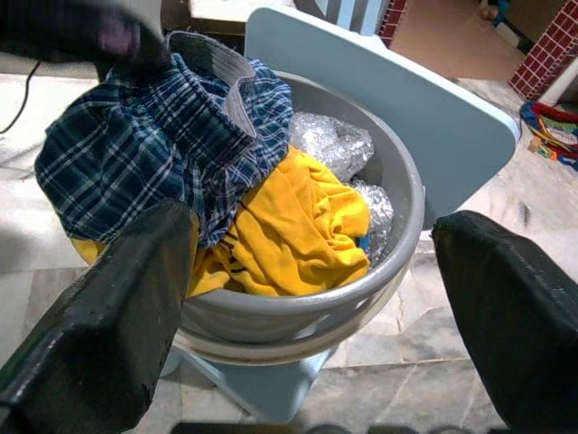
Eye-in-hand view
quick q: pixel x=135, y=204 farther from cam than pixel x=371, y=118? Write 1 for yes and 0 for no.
0
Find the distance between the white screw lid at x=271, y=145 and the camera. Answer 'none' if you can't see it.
none
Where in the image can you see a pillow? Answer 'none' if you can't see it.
none
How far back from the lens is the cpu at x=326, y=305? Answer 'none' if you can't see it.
none
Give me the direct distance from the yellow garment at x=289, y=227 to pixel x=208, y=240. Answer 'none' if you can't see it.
8.1 cm.
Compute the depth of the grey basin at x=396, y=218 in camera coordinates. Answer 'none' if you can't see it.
38.6 cm.
